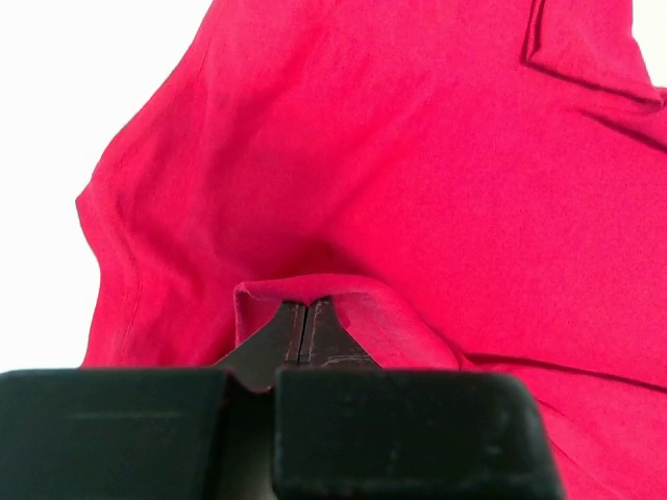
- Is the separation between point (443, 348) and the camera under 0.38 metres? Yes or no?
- yes
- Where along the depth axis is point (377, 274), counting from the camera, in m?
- 0.211 metres
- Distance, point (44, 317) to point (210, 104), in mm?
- 152 millimetres
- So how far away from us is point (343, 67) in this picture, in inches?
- 7.4 inches
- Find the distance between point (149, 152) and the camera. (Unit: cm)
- 19.6 centimetres
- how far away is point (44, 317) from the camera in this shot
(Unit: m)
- 0.227 metres
